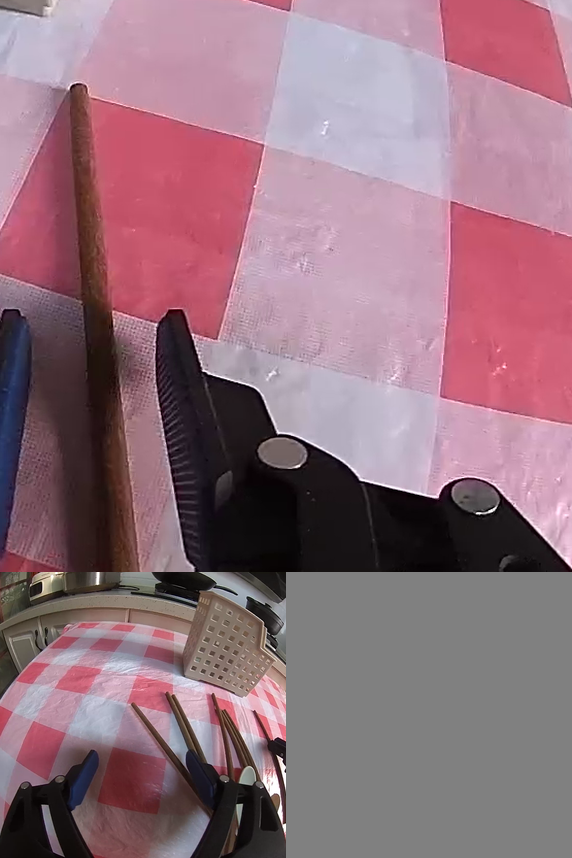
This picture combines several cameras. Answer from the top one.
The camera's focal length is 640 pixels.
The z-distance from the camera to the checkered desk at pixel (446, 136) is 18.9cm.
In camera coordinates, the lone chopstick at pixel (101, 322) has a depth of 13.6cm.
Of the two, point (91, 353) and point (364, 241), the farther is point (364, 241).
